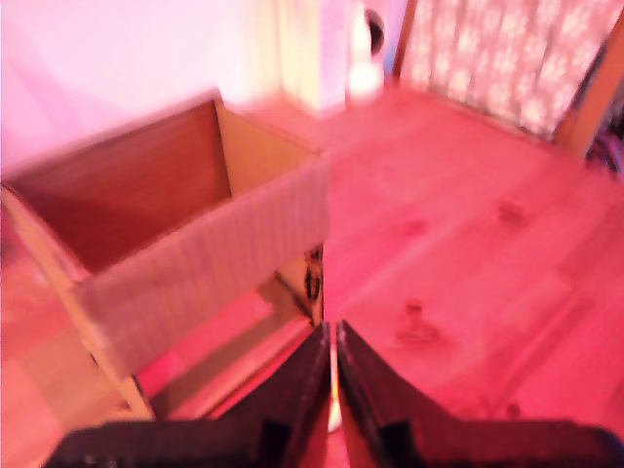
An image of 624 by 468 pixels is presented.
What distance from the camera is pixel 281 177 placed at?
0.251m

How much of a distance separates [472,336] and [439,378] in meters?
0.053

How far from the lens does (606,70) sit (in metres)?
0.537

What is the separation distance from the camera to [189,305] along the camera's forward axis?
0.248m

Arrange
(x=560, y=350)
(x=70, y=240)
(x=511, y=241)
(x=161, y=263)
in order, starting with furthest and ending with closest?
(x=511, y=241)
(x=560, y=350)
(x=70, y=240)
(x=161, y=263)

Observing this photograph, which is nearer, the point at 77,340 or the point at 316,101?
the point at 77,340

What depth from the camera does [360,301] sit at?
40.8 cm

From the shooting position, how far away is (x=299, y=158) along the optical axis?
0.901 feet

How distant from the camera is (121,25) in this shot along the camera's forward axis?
512 mm

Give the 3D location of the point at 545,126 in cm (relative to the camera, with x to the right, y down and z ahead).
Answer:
(32.5, -15.7, 62.3)

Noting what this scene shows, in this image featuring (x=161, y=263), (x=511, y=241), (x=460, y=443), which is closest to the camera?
(x=460, y=443)

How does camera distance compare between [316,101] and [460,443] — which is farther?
[316,101]

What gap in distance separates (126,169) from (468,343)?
299 mm

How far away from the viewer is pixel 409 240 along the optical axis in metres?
0.468

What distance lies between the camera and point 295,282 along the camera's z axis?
0.378m

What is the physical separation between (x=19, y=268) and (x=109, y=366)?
0.967 feet

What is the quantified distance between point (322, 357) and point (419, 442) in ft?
0.168

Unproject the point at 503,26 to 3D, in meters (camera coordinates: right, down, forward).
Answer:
(0.262, -0.293, 0.613)

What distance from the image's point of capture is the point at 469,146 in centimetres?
60.6

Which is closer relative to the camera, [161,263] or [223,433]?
[223,433]

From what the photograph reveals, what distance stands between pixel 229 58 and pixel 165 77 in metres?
0.101

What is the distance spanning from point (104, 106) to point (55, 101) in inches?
2.22

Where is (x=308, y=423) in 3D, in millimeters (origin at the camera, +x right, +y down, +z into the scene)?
(-1, 34, 80)
